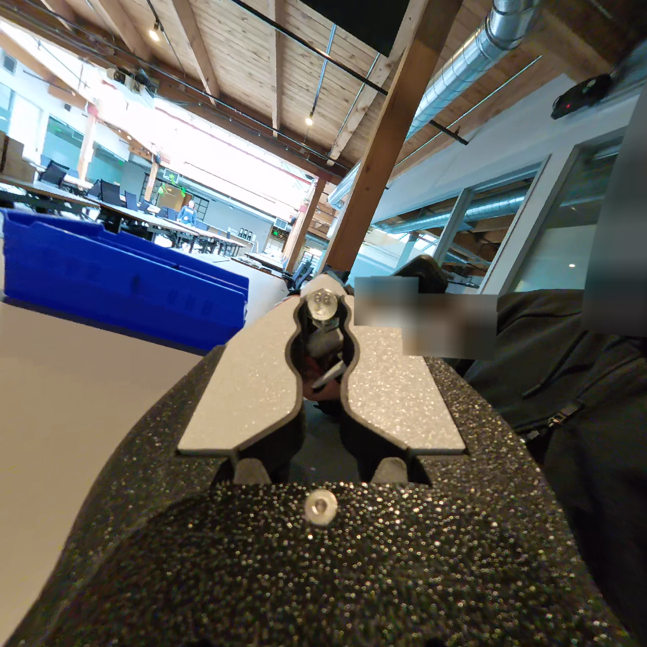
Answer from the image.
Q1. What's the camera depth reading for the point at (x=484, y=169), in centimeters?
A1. 271 cm

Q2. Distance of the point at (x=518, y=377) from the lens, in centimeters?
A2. 31 cm

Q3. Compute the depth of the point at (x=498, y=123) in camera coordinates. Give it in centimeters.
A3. 276 cm

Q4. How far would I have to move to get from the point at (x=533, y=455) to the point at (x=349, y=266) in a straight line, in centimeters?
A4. 162 cm

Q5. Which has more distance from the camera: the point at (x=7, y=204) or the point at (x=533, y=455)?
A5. The point at (x=7, y=204)

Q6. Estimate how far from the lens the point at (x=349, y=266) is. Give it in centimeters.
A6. 180 cm

